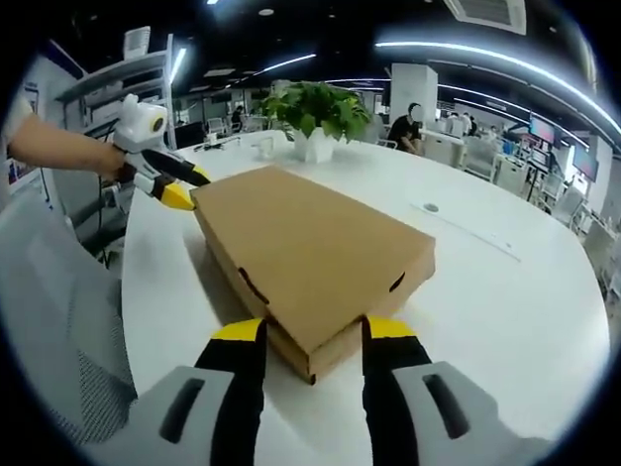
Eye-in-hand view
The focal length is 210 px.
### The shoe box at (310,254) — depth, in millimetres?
154

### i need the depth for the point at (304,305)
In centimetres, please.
11.4

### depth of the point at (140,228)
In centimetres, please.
36.2

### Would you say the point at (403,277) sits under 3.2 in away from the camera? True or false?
False.

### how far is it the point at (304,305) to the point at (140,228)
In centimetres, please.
46.2

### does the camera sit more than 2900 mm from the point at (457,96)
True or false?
True.

